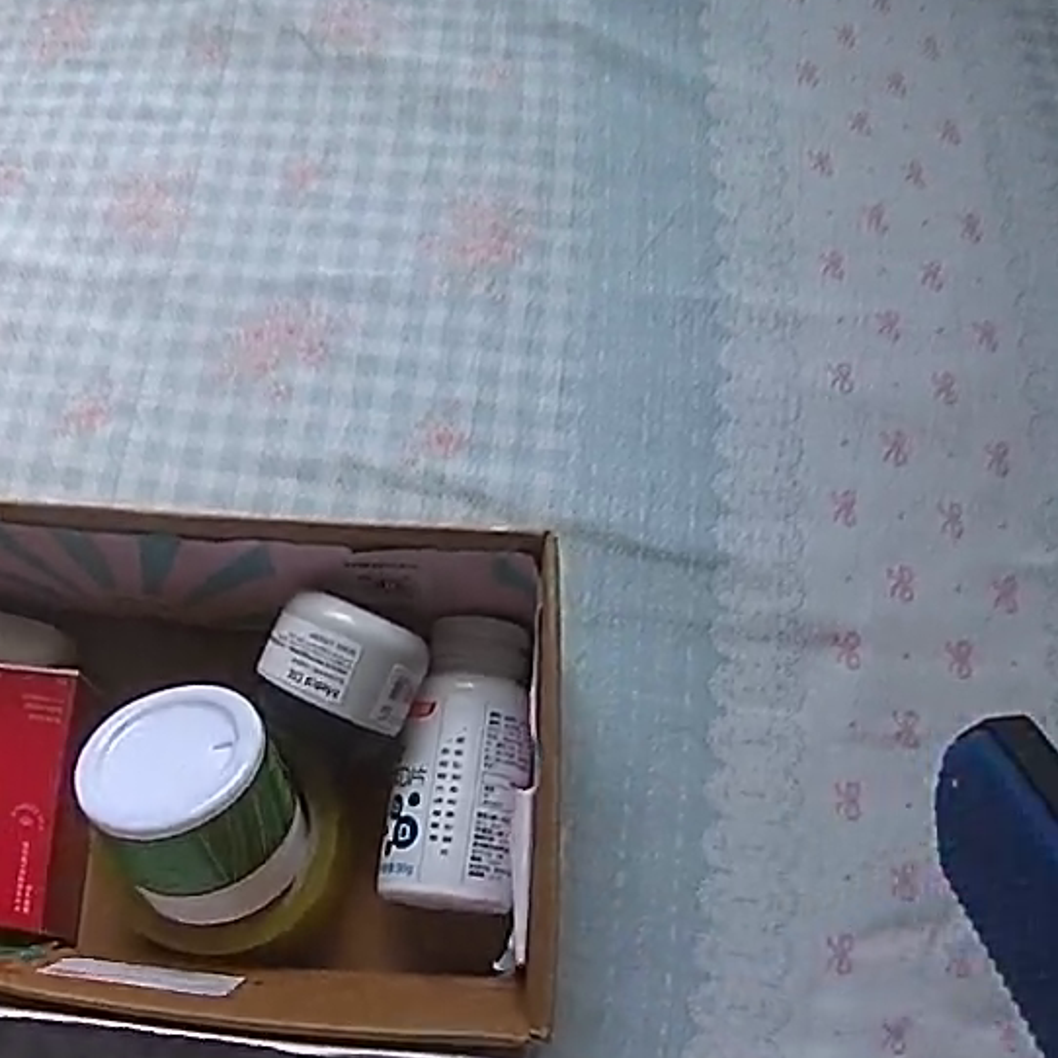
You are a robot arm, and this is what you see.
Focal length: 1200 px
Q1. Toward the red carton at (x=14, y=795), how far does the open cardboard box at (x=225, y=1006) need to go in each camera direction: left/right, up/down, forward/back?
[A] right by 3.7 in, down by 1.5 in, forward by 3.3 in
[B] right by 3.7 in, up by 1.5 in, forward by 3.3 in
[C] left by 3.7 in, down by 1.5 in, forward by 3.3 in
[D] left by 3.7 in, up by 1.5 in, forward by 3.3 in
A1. D

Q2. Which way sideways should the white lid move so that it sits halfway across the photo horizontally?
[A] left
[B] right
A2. B

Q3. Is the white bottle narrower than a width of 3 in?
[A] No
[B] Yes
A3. B

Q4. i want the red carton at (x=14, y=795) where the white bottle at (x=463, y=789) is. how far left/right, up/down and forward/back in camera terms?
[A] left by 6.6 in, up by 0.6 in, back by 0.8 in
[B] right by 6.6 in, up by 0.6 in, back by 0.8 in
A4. B

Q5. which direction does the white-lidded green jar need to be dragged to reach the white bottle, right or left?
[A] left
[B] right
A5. B

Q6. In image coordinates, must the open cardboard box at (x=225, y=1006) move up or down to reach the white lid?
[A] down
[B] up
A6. B

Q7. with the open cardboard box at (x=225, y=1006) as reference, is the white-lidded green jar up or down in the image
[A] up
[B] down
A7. A

